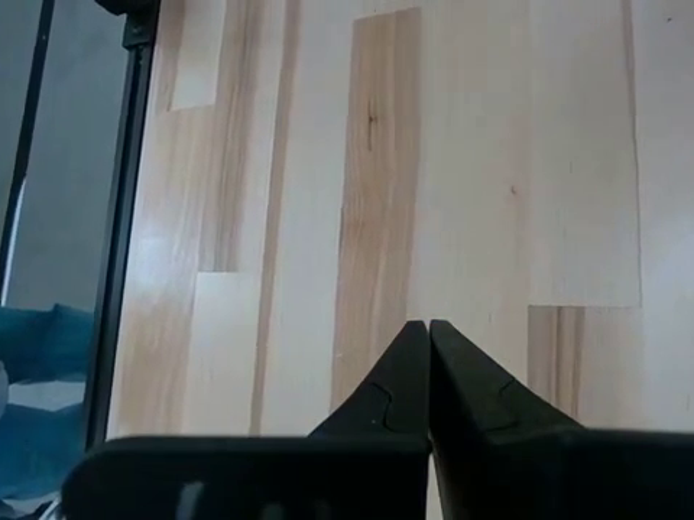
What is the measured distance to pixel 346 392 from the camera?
0.219 m

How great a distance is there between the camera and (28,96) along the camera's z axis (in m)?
1.581

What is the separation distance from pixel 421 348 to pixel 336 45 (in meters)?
0.213

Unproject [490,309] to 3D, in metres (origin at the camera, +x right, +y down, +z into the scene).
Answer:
(0.062, 0.021, 0.198)

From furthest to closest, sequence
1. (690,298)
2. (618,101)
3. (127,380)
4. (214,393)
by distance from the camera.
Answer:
(127,380) → (214,393) → (618,101) → (690,298)

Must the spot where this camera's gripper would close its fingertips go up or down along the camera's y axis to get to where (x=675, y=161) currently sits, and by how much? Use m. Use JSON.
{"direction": "up", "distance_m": 0.059}

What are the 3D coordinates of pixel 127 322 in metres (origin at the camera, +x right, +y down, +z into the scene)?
(-0.127, 0.037, 0.282)

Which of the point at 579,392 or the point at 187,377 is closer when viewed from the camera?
the point at 579,392

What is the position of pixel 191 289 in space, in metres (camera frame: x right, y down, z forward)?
(-0.085, 0.016, 0.266)

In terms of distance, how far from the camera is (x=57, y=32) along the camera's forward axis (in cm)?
157.4

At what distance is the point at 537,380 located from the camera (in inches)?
7.32

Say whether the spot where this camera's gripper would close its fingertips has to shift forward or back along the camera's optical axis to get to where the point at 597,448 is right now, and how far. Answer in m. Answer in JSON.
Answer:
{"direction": "back", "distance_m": 0.073}

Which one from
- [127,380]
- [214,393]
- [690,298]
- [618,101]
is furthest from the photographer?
[127,380]

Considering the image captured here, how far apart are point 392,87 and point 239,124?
0.092 metres

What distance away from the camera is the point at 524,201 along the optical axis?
0.200 meters

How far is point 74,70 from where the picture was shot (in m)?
1.506

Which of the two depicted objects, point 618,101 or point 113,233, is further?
point 113,233

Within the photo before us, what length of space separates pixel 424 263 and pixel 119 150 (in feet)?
0.703

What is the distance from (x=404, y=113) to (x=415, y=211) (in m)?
0.051

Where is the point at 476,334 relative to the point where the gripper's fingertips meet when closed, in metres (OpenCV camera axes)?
(0.038, 0.013, 0.091)

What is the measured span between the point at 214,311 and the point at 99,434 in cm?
10.5

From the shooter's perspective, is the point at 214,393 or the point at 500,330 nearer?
the point at 500,330

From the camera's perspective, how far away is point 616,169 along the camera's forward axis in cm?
18.7

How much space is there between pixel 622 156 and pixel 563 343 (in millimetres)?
81

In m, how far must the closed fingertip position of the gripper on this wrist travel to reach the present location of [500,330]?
0.100

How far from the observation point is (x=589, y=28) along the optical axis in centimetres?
20.1

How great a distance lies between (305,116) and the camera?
255 millimetres
